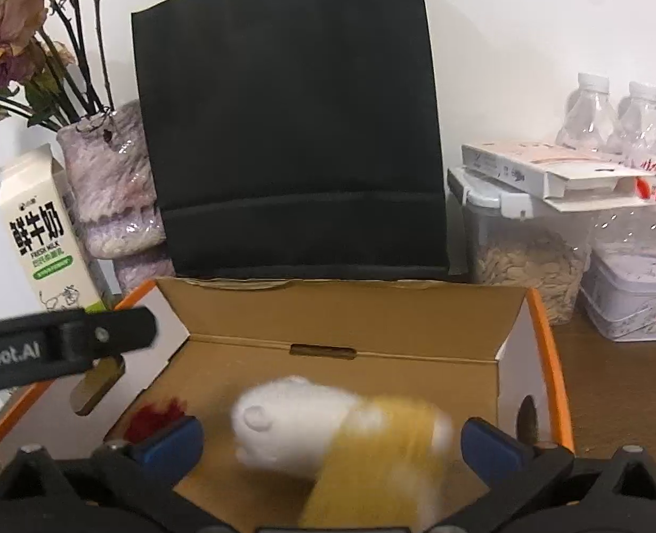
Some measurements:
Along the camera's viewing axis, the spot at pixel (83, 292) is 370 mm out.
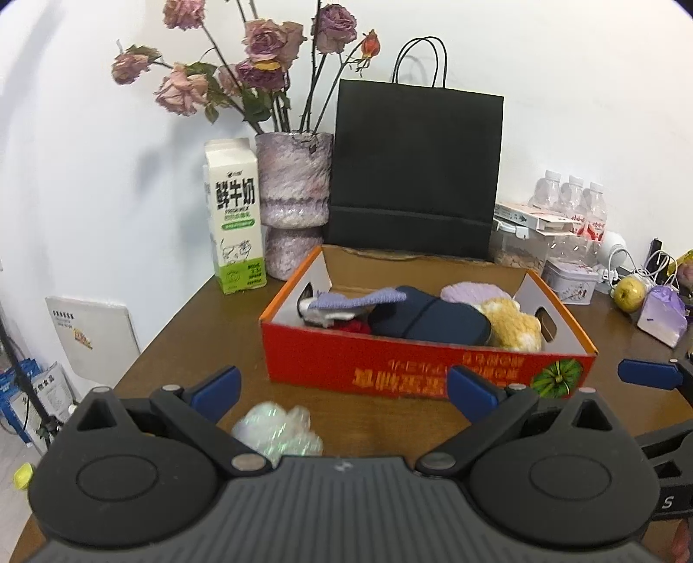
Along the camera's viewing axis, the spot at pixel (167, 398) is 84 mm out.
